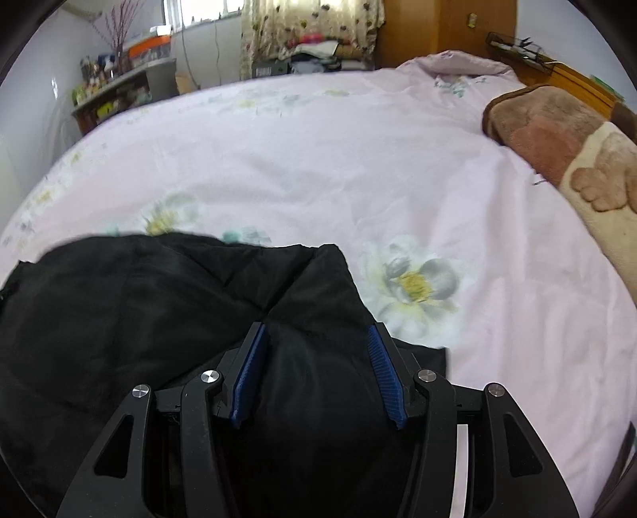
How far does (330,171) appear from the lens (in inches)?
10.69

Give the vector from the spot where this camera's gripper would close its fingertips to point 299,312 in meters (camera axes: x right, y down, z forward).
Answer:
(-0.011, -0.012, 0.001)

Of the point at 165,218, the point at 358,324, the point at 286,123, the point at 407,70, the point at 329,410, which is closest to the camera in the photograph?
the point at 329,410

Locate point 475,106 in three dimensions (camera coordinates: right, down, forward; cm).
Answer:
(50.4, -51.2, 52.7)

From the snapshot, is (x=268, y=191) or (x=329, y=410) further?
(x=268, y=191)

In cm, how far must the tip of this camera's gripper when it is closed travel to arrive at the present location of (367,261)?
8.5

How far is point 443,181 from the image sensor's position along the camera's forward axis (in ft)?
0.88

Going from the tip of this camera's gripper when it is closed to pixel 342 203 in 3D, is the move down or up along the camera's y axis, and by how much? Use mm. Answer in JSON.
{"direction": "up", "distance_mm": 101}

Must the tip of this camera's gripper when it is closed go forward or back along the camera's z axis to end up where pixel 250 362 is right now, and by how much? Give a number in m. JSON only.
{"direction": "back", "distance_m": 0.042}

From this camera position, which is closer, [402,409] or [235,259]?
[402,409]

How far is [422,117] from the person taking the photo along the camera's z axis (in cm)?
41.0

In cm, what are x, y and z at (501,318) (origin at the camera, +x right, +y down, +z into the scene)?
(14.9, 4.1, 15.3)

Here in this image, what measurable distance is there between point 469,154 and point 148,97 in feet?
5.45

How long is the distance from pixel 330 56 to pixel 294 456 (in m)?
1.61

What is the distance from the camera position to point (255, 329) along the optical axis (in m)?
0.11

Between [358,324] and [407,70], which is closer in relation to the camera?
[358,324]

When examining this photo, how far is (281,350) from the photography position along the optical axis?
113 millimetres

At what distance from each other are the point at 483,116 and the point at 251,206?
59.6 cm

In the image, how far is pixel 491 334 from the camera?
0.15 meters

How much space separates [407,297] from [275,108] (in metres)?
0.47

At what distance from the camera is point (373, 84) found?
0.61m

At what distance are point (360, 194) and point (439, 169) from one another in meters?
0.14

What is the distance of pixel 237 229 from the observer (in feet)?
0.74

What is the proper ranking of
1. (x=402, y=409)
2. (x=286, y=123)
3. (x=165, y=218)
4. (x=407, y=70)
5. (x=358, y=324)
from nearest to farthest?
(x=402, y=409), (x=358, y=324), (x=165, y=218), (x=286, y=123), (x=407, y=70)

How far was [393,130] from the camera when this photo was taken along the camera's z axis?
356mm

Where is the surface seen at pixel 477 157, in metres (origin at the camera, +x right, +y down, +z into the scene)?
(0.269, -0.184, 0.313)

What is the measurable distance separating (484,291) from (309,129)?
13.47 inches
